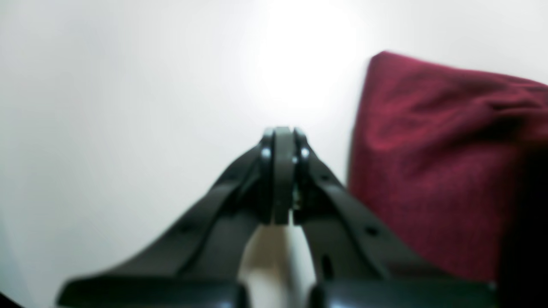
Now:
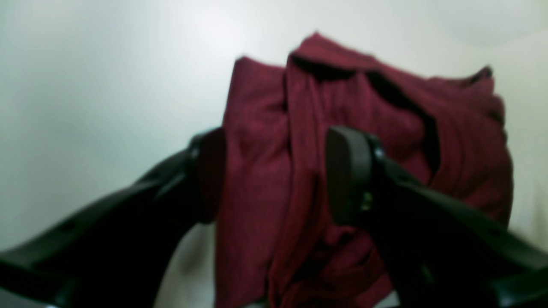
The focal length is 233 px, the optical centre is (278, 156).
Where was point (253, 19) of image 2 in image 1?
[359, 18]
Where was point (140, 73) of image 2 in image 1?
[241, 72]
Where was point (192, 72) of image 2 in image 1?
[289, 71]
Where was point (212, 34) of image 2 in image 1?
[314, 34]
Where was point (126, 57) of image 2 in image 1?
[232, 57]
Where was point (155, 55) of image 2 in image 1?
[257, 55]
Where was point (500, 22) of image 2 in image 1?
out of view
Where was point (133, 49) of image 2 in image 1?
[239, 50]
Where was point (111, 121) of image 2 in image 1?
[210, 114]
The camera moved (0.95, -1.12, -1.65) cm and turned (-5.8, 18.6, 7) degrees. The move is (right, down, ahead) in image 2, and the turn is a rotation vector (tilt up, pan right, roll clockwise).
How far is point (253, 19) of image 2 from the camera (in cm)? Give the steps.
Match in image 1: (359, 18)
Lens distortion: small
Without the rotation = (359, 18) rotated by (5.8, -18.6, -7) degrees = (264, -13)
Shift in y = -13 - 19 = -32 px
Pixels from centre = -13 - 156 = -169 px
Depth = (focal length * move down - pixels from centre * move ahead) / shift = (233 * (-1.12) - (-169) * (-1.65)) / (-32) = (-260.96 - 278.85) / (-32) = -539.81 / (-32) = 16.9 cm
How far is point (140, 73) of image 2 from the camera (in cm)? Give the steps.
Match in image 1: (241, 72)
Lens distortion: small
Without the rotation = (241, 72) rotated by (5.8, -18.6, -7) degrees = (138, 43)
Shift in y = 43 - 73 = -30 px
Pixels from centre = 43 - 156 = -113 px
Depth = (focal length * move down - pixels from centre * move ahead) / shift = (233 * (-1.12) - (-113) * (-1.65)) / (-30) = (-260.96 - 186.45) / (-30) = -447.41 / (-30) = 14.9 cm
